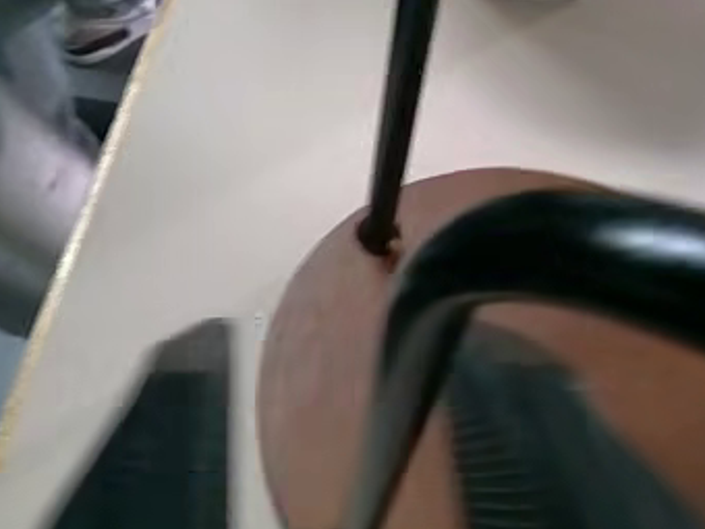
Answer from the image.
Relative to the camera, pixel (65, 312) sits at a depth of 0.170 meters.
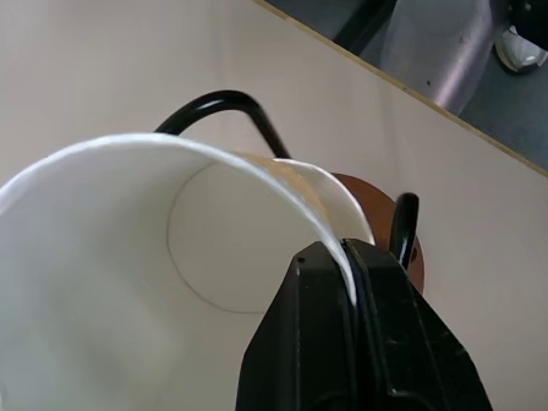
Relative to the camera, pixel (104, 252) sits at a depth of 0.117 meters.
